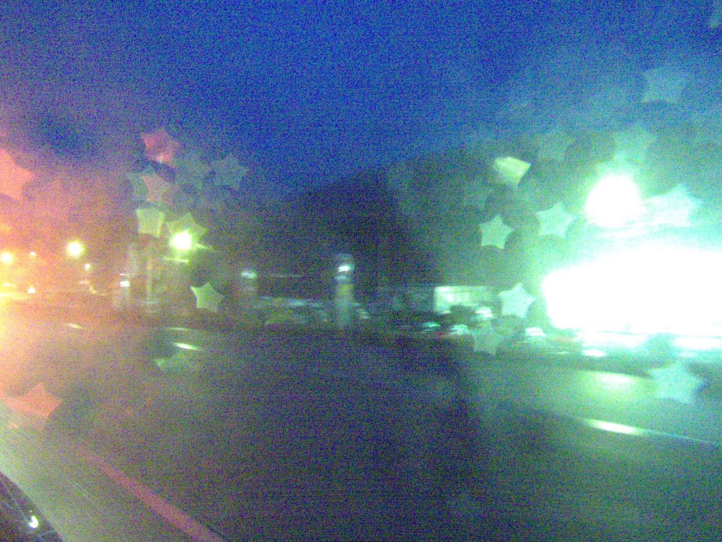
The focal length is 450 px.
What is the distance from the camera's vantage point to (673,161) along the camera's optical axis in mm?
23015

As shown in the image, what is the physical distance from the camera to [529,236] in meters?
27.2

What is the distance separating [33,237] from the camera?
99.6 ft

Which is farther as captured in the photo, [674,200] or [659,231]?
[659,231]

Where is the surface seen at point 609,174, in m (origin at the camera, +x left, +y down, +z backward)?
(-14.00, -5.29, -25.13)

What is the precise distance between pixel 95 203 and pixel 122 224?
6530cm

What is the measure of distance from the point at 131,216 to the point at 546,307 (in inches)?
2664

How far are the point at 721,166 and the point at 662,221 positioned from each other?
453cm

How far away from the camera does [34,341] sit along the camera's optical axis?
33.9ft

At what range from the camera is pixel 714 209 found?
21207 millimetres

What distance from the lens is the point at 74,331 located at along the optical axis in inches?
478

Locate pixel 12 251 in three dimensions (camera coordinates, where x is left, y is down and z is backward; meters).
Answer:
(22.78, -1.21, -29.79)

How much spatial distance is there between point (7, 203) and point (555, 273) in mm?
48821

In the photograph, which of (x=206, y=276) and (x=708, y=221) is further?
(x=206, y=276)

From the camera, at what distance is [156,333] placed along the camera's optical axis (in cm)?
1160

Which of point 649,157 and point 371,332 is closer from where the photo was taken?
point 371,332

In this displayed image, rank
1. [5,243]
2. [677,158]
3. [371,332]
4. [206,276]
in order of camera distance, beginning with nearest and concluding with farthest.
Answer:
[371,332], [677,158], [5,243], [206,276]

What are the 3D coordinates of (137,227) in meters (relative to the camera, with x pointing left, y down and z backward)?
(38.54, -7.25, -78.26)

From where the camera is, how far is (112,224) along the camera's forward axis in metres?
78.9

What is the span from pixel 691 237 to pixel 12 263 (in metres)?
40.4

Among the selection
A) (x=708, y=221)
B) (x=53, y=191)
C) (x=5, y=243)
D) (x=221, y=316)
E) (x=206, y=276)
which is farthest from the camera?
(x=206, y=276)

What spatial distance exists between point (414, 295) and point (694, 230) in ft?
171

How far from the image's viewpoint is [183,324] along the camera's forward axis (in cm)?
1410
